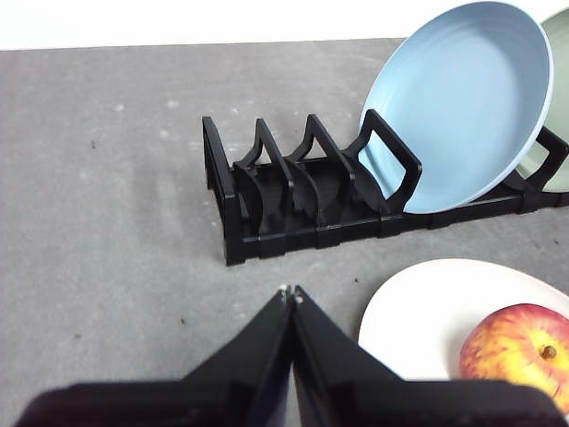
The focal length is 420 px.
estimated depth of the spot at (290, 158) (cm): 44.4
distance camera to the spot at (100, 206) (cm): 40.0
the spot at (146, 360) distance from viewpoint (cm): 29.1
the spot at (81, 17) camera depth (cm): 63.2
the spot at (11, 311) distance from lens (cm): 31.2
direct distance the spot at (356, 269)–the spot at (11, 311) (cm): 27.0
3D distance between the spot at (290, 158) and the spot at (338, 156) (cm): 9.6
